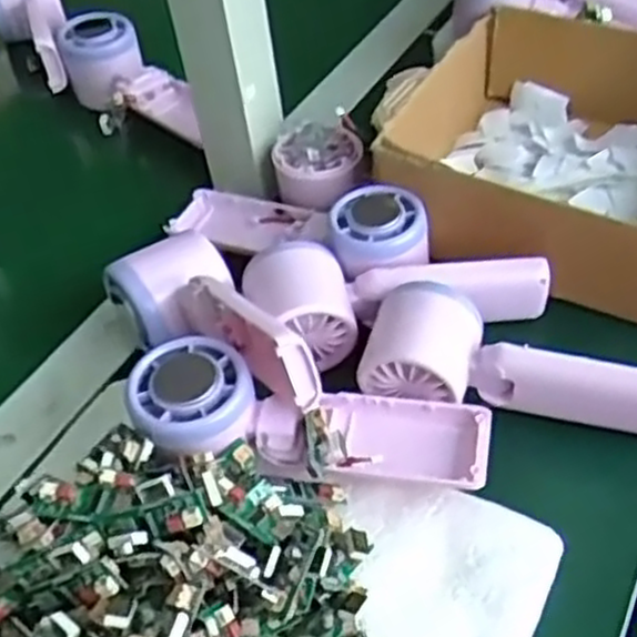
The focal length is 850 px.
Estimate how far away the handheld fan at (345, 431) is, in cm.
39.8
